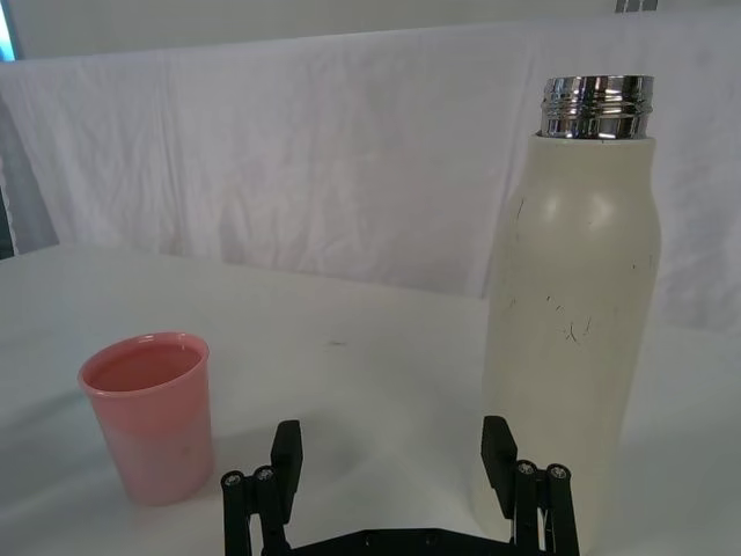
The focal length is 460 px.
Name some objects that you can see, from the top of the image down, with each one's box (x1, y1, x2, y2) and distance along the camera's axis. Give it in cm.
white cloth: [0, 9, 741, 330], 59.1 cm
cream metal bottle: [474, 76, 660, 554], 17.0 cm
pink plastic cup: [79, 332, 213, 505], 23.2 cm

